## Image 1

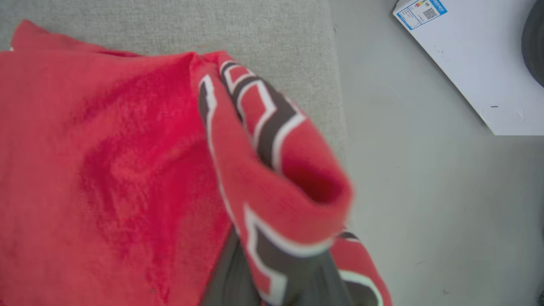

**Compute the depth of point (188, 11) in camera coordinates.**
Close to 13.3 centimetres.

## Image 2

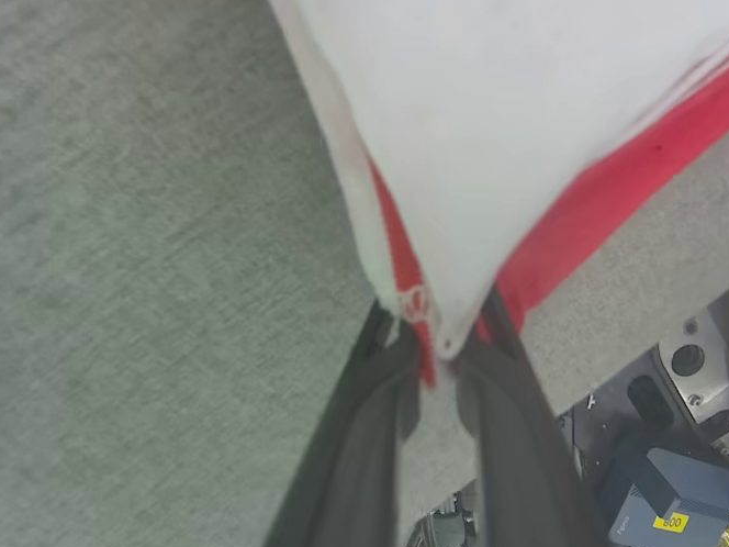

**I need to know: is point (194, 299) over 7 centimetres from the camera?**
Yes

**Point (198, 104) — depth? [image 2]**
It's about 9.7 centimetres away.

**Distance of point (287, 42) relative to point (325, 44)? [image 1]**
Best guess: 3.5 centimetres.

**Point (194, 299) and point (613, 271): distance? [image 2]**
Around 9.5 centimetres, point to point.

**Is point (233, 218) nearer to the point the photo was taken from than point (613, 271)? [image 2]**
Yes

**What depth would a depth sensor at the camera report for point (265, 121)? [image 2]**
Depth: 9.9 centimetres.

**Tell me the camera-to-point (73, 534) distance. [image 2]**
Roughly 13.6 centimetres from the viewpoint.

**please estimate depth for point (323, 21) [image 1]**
Point (323, 21) sits about 17.4 centimetres away.

